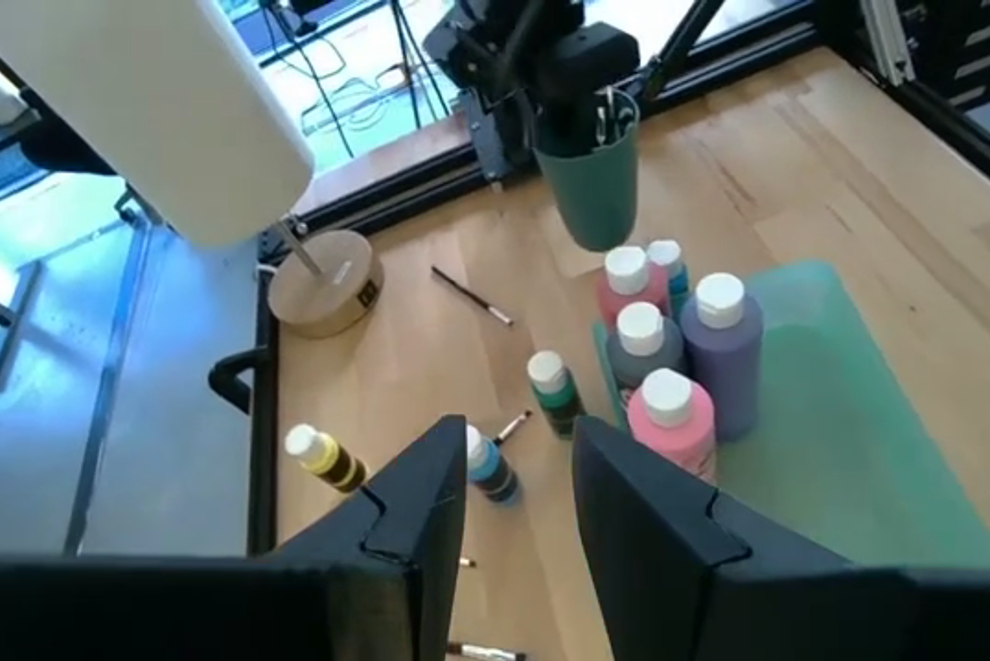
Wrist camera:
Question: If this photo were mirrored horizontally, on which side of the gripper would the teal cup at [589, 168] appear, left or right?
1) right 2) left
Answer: 2) left

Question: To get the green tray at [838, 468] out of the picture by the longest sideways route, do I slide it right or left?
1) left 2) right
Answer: 1) left

